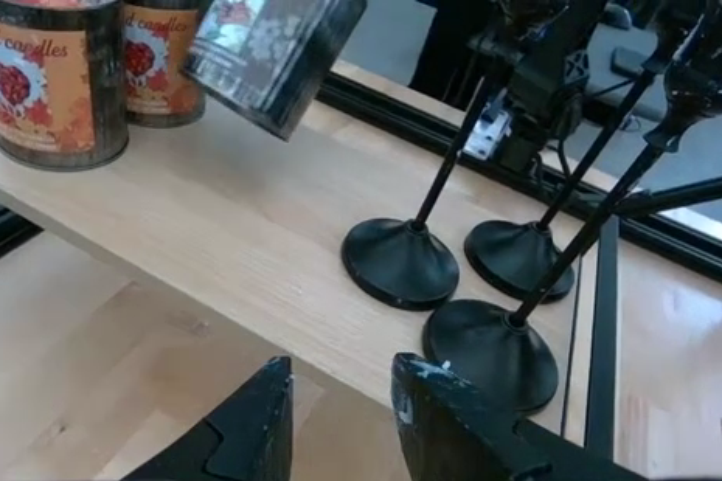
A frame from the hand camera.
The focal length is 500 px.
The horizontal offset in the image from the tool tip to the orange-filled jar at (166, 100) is 9 centimetres left.
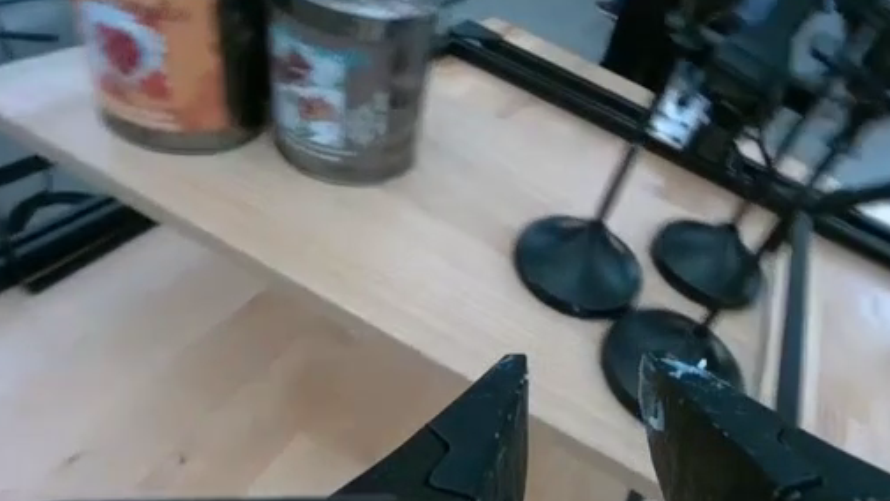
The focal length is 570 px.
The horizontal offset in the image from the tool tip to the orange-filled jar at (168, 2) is 15 centimetres left.
